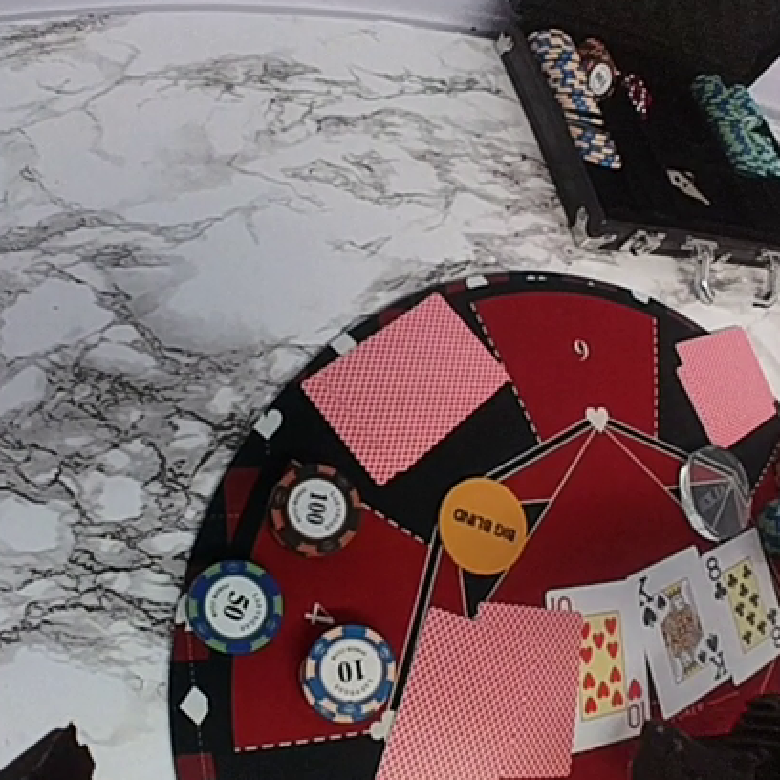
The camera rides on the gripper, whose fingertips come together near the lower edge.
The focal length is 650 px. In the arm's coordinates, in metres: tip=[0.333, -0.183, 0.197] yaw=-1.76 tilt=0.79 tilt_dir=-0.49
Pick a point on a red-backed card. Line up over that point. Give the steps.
Red-backed card: pixel (530, 643)
Where the gripper would land: (239, 686)
Gap right in the image ≈ 0.144 m
Gap up in the image ≈ 0.015 m
Image right, in the arm's axes = (cos(yaw), sin(yaw)) = (cos(-1.76), sin(-1.76)) = (-0.188, -0.982)
Image up, in the arm's axes = (-sin(yaw), cos(yaw)) = (0.982, -0.188)
Move = gap right × image right + gap up × image up = 0.144 × (-0.188, -0.982) + 0.015 × (0.982, -0.188) = (-0.012, -0.144) m
New position = tip + move = (0.333, -0.183) + (-0.012, -0.144) = (0.321, -0.327) m
Length of the move = √((-0.012)² + (-0.144)²) = 0.144 m
Lined up to begin with (within 0.02 m)? 0.144 ≥ 0.02, so no
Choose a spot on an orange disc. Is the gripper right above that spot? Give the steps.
Orange disc: pixel (484, 528)
Where the gripper would land: (239, 686)
Gap right in the image ≈ 0.119 m
Gap up in the image ≈ 0.074 m
Image right, in the arm's axes = (cos(yaw), sin(yaw)) = (cos(-1.76), sin(-1.76)) = (-0.188, -0.982)
Image up, in the arm's axes = (-sin(yaw), cos(yaw)) = (0.982, -0.188)
Move = gap right × image right + gap up × image up = 0.119 × (-0.188, -0.982) + 0.074 × (0.982, -0.188) = (0.050, -0.131) m
New position = tip + move = (0.333, -0.183) + (0.050, -0.131) = (0.383, -0.314) m
Length of the move = √(0.050² + (-0.131)²) = 0.140 m
Lined up (within 0.02 m)? 0.140 ≥ 0.02, so no
